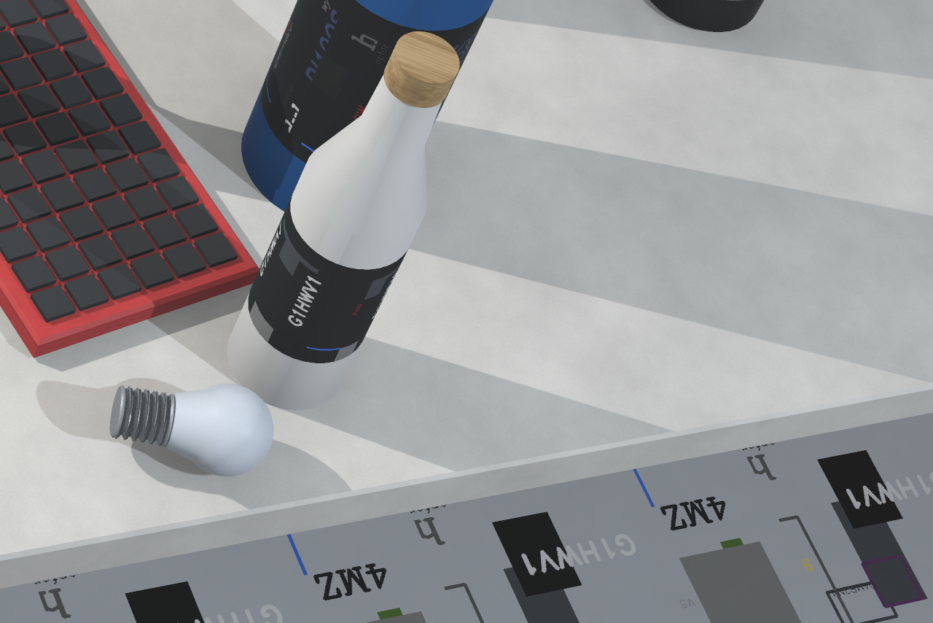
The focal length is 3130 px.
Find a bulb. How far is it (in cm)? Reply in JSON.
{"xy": [199, 424], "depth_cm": 146.9}
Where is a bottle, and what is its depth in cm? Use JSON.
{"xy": [343, 236], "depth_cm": 143.5}
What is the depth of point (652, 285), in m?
1.664
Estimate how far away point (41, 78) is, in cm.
159.6
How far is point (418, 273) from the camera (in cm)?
161.7
